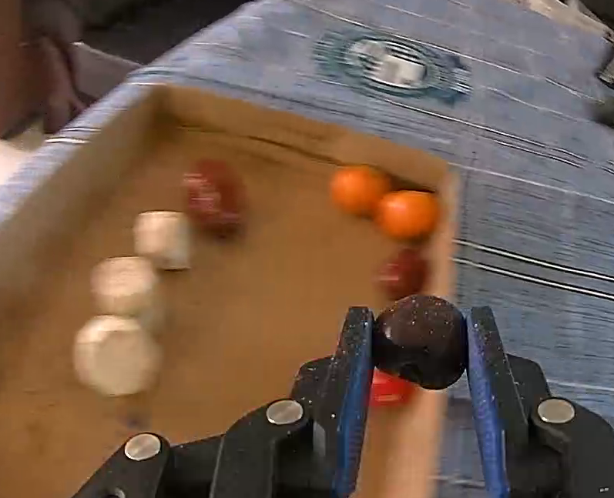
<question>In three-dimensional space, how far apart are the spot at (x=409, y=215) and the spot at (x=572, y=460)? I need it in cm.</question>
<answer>~20.5 cm</answer>
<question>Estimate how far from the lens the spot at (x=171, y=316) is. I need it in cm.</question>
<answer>~22.1 cm</answer>
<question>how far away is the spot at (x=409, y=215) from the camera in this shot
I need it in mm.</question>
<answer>~257 mm</answer>
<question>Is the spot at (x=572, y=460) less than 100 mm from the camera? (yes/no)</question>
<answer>Yes</answer>
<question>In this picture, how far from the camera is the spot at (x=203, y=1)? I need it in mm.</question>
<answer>~1291 mm</answer>
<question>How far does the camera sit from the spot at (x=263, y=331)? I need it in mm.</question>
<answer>~223 mm</answer>
